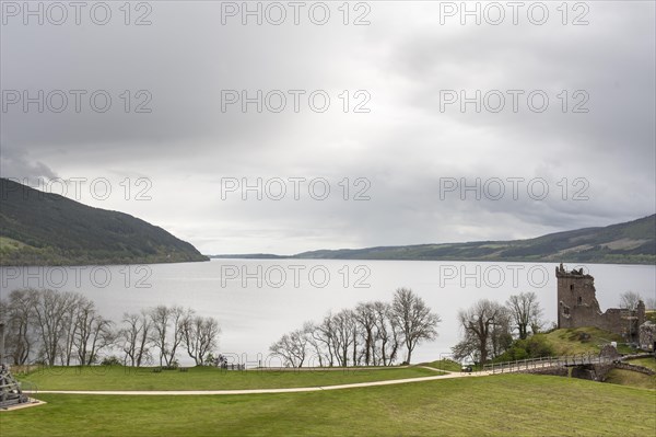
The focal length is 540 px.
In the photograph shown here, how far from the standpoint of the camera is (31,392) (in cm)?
4531

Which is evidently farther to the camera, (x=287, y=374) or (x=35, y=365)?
(x=35, y=365)

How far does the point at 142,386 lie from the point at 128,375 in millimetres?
7799

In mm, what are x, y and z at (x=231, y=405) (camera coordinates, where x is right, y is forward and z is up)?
(-7477, 41844, -14447)

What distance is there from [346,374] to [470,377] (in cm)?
1322

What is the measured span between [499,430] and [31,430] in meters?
29.2

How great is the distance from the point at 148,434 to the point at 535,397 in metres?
32.0

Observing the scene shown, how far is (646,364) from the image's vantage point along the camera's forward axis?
218 feet

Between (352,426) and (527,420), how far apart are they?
42.2 feet

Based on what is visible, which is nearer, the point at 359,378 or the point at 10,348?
the point at 359,378

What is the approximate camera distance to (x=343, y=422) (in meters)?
37.0

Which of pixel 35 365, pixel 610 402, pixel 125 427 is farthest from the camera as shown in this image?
pixel 35 365

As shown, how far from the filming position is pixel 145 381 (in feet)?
170

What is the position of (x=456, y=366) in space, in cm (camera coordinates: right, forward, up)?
(1603, 6756, -1842)

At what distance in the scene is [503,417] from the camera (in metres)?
39.1

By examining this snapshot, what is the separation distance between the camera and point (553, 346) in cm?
7656

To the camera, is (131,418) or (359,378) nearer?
(131,418)

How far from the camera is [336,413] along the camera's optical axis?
3988 cm

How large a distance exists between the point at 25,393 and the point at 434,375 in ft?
128

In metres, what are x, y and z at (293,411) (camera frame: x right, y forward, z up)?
(-2.54, 40.00, -14.21)

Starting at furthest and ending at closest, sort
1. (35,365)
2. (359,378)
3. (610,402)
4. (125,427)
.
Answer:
(35,365) > (359,378) > (610,402) > (125,427)

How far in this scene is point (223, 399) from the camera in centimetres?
4428

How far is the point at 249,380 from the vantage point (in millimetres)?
54156
